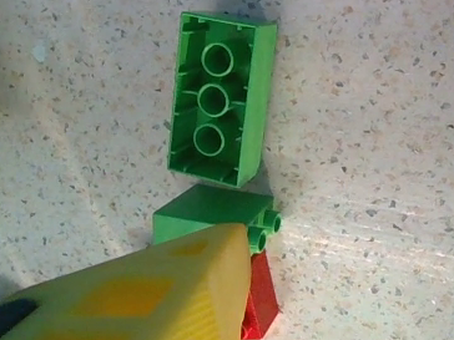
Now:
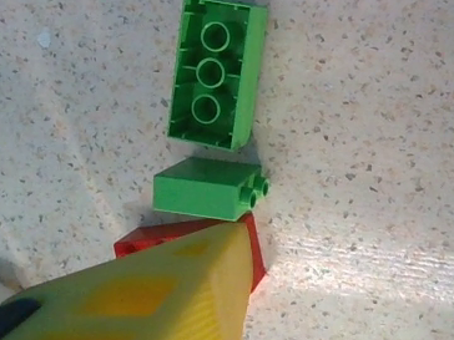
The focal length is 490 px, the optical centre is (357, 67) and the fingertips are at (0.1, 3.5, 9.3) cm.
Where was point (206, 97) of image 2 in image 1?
[209, 127]
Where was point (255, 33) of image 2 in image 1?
[262, 54]
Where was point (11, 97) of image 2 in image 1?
[9, 114]
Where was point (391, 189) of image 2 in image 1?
[417, 229]
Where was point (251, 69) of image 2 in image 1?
[258, 94]
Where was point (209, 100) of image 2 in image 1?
[212, 130]
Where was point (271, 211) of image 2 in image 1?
[284, 245]
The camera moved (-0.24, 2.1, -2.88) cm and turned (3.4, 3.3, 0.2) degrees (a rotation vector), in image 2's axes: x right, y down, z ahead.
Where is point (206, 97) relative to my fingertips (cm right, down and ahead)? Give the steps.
In image 1: (209, 127)
Lens distortion: small
Without the rotation = (209, 127) rotated by (-3.4, -3.3, -0.2) degrees = (176, 159)
Parallax in y = 159 - 97 = 62 px
Pixels from centre = 159 - 67 = 92 px
Depth = (focal length * move down - pixels from centre * move ahead) / parallax = (490 * 2.1 - 92 * (-2.88)) / 62 = (1029 - (-264.96)) / 62 = 1293.96 / 62 = 20.9 cm
Right of the camera = (x - centre x) * depth / focal length = (206 - 357) * 20.9 / 490 = -6.4 cm
Down from the camera = (y - centre y) * depth / focal length = (97 - 67) * 20.9 / 490 = 1.3 cm
Offset = (right, down, depth) - fingertips = (-6.4, 1.3, 20.9) - (0.1, 3.5, 9.3) = (-6.5, -2.2, 11.6) cm
Between the fingers? no
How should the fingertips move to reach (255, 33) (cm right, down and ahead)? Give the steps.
In image 1: (262, 54)
Lens distortion: small
Without the rotation = (262, 54) rotated by (-3.4, -3.3, -0.2) degrees = (232, 84)
Parallax in y = 84 - 33 = 51 px
Pixels from centre = 84 - 67 = 17 px
Depth = (focal length * move down - pixels from centre * move ahead) / parallax = (490 * 2.1 - 17 * (-2.88)) / 51 = (1029 - (-48.96)) / 51 = 1077.96 / 51 = 21.1 cm
Right of the camera = (x - centre x) * depth / focal length = (255 - 357) * 21.1 / 490 = -4.4 cm
Down from the camera = (y - centre y) * depth / focal length = (33 - 67) * 21.1 / 490 = -1.5 cm
Offset = (right, down, depth) - fingertips = (-4.4, -1.5, 21.1) - (0.1, 3.5, 9.3) = (-4.5, -5.0, 11.8) cm
Between the fingers? no
